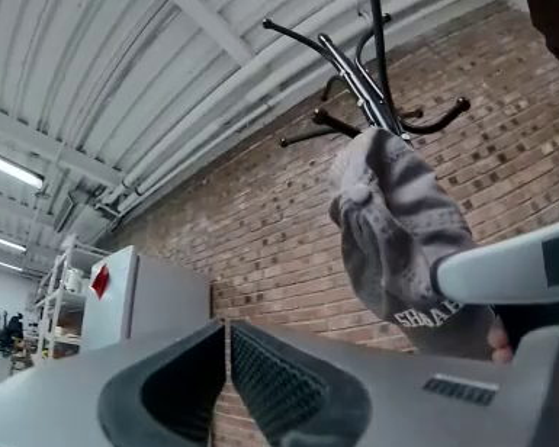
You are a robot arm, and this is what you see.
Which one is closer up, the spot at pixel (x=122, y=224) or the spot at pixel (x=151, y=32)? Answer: The spot at pixel (x=151, y=32)
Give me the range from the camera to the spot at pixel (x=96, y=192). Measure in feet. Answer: ~7.1 ft
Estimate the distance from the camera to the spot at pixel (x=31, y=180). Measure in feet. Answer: ~4.3 ft
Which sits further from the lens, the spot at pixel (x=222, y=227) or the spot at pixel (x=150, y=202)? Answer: The spot at pixel (x=150, y=202)
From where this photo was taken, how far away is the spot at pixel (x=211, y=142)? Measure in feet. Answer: ~5.2 ft
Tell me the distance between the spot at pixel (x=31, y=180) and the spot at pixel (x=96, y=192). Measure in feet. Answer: ~2.9 ft
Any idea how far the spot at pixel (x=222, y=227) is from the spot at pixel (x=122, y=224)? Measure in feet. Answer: ~6.3 ft
